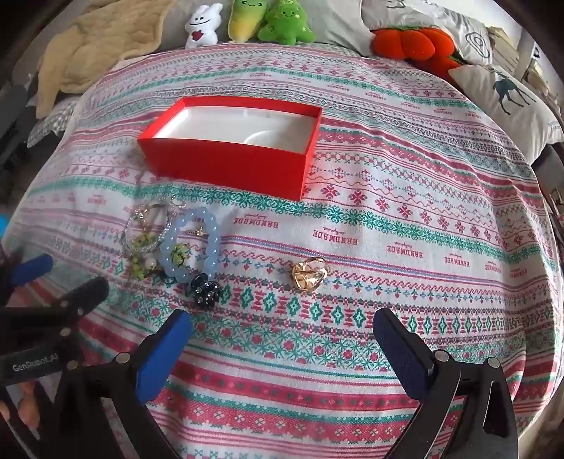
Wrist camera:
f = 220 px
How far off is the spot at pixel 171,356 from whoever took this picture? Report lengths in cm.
7.6cm
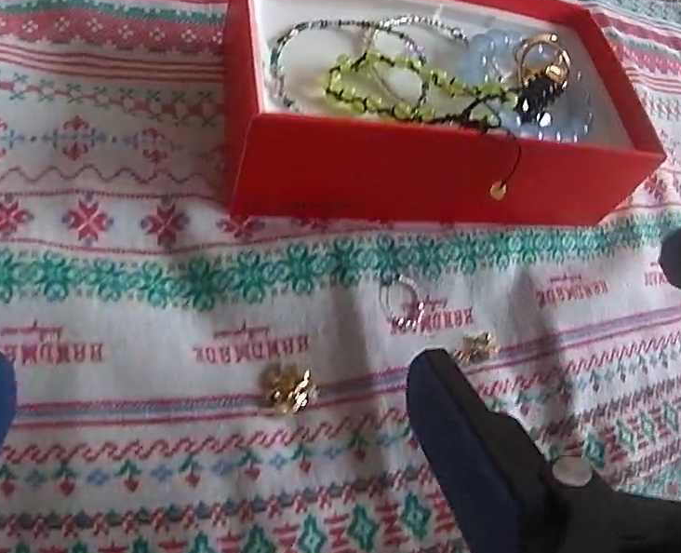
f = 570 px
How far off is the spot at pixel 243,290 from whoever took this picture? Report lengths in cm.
19.2cm
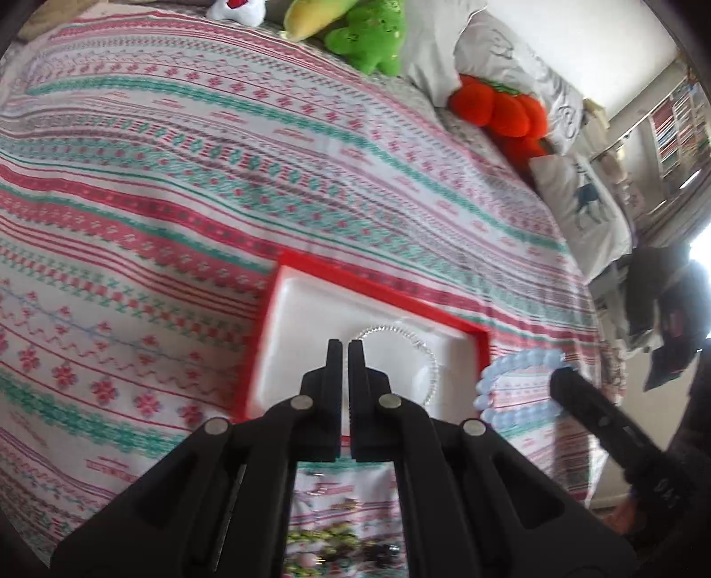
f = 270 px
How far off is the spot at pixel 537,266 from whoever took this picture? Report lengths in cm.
39.5cm
